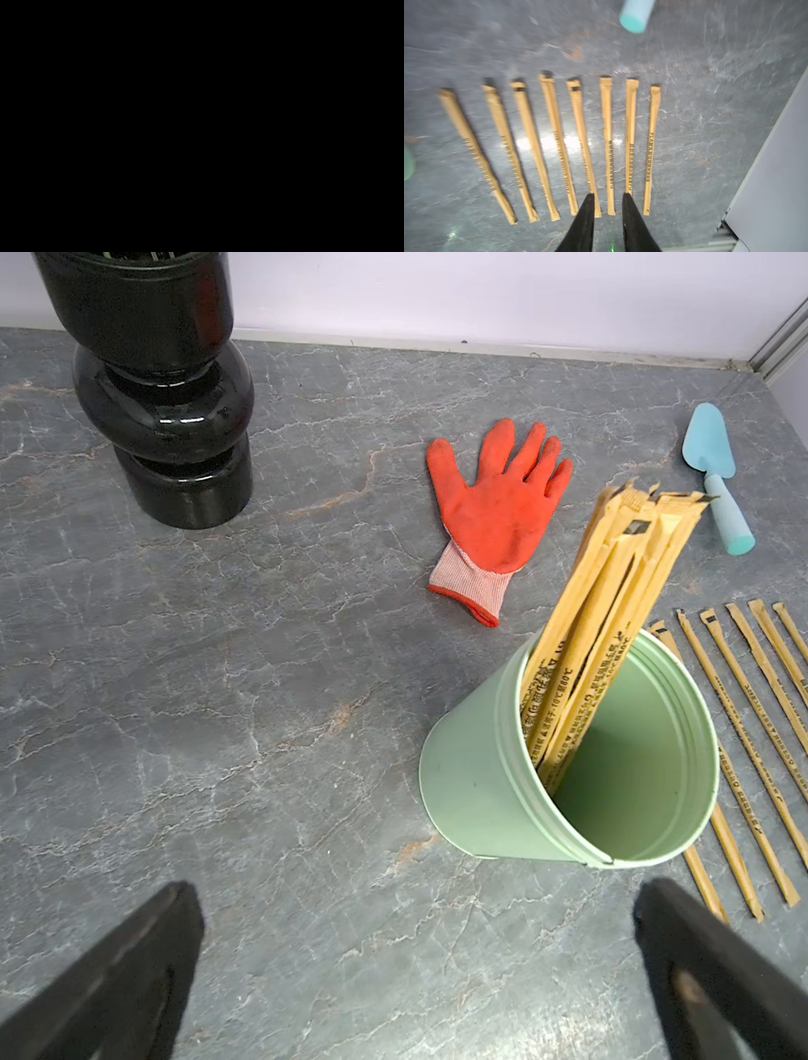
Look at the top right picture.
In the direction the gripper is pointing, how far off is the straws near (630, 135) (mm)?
111 millimetres from the fingertips.
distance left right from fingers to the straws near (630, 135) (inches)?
I'd say 1.3 inches to the right.
